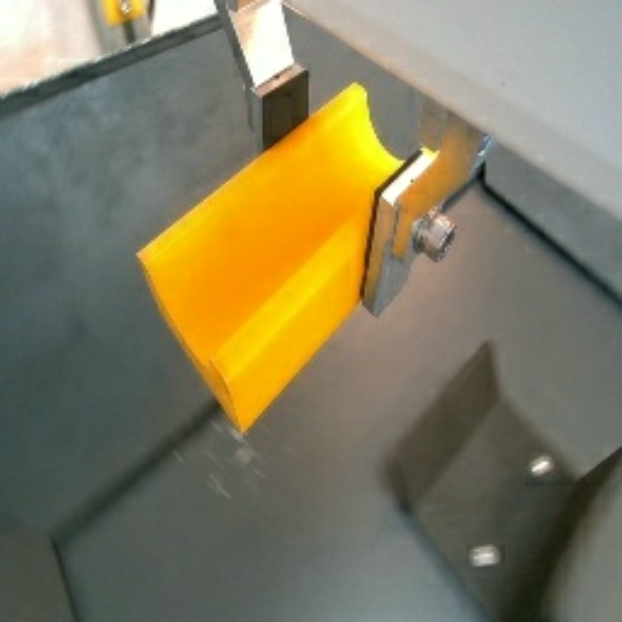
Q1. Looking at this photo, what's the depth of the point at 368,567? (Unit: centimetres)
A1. 26.3

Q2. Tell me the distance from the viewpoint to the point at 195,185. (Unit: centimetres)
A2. 30.0

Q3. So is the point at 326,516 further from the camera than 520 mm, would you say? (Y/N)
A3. N

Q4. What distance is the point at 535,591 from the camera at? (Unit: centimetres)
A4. 22.7

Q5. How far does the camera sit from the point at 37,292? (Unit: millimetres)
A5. 249

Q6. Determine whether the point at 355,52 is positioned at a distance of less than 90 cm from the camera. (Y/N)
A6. Y

